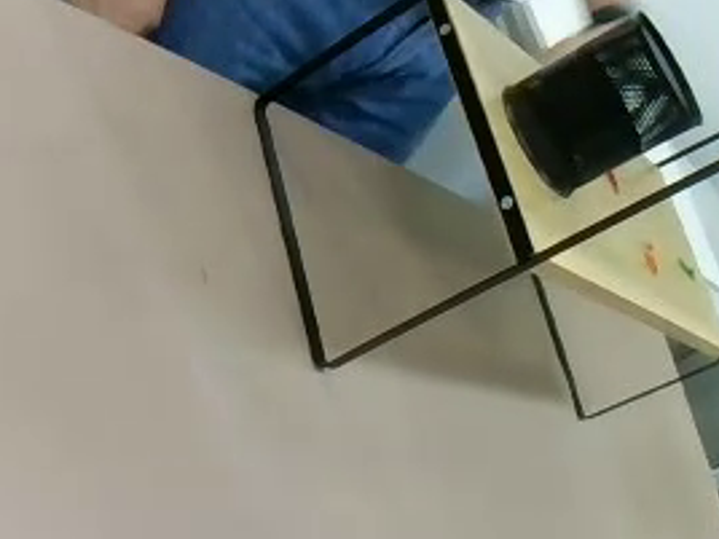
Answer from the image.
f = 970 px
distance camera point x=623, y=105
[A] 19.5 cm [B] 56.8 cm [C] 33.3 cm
B
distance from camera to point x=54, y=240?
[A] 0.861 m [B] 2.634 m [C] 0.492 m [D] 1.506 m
C
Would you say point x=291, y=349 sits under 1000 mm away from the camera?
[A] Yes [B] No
A
